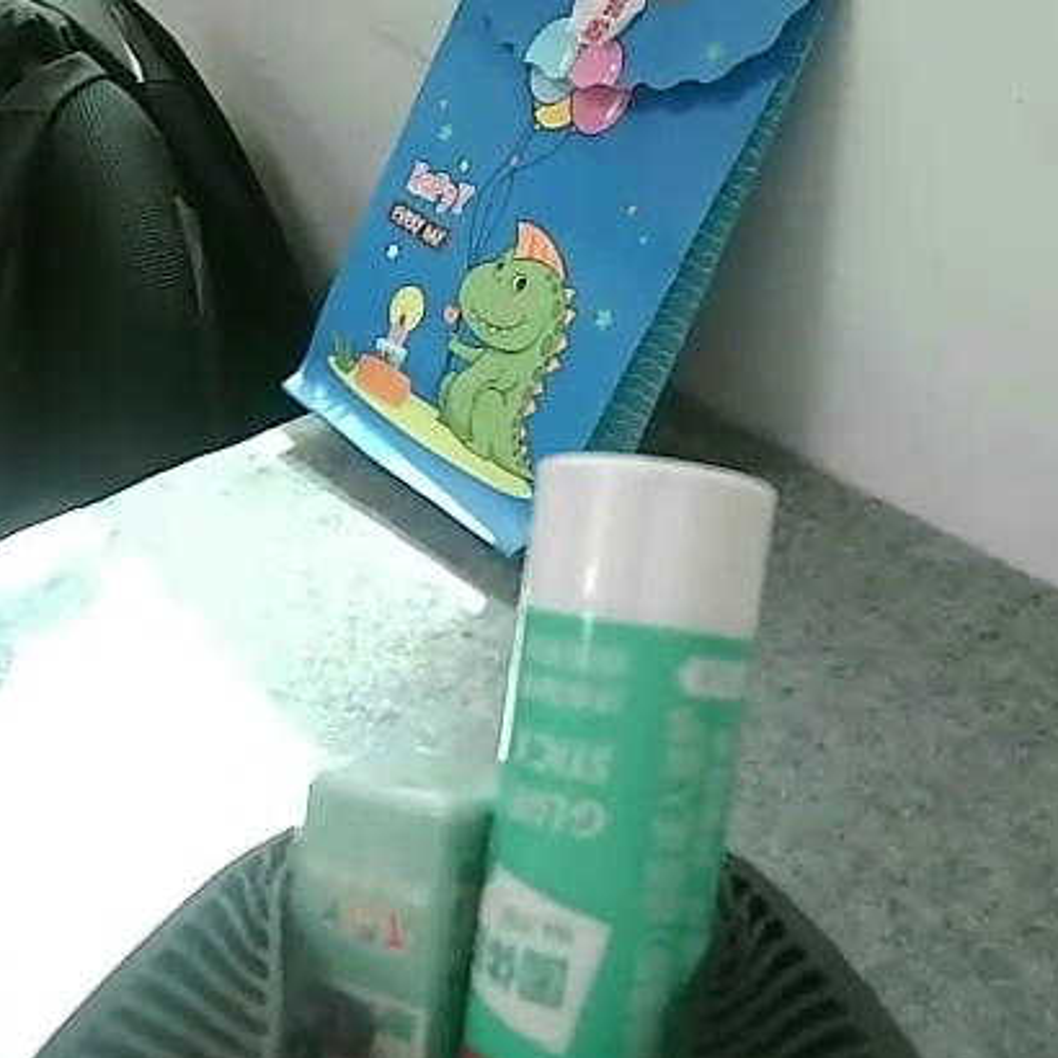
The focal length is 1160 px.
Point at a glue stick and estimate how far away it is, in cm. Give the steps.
Location: (646, 548)
Opposite edges: (490, 839), (718, 870)
Apparent size = √((718 - 490)² + (870 - 839)²) = 230 px
True size ≈ 2.0 cm
Distance = focal length · true size / apparent size = 1160 · 2.0 / 230 = 10.1 cm
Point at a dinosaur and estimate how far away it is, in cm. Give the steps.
Location: (514, 295)
Opposite edges: (476, 451), (537, 227)
Apparent size = √((537 - 476)² + (451 - 227)²) = 232 px
True size ≈ 10.2 cm
Distance = focal length · true size / apparent size = 1160 · 10.2 / 232 = 51.0 cm
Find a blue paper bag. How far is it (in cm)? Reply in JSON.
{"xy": [561, 194], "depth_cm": 51.0}
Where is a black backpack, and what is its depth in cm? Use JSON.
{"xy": [37, 298], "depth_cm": 71.8}
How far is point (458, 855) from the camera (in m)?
0.106
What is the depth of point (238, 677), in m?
0.473
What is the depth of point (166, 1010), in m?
0.094
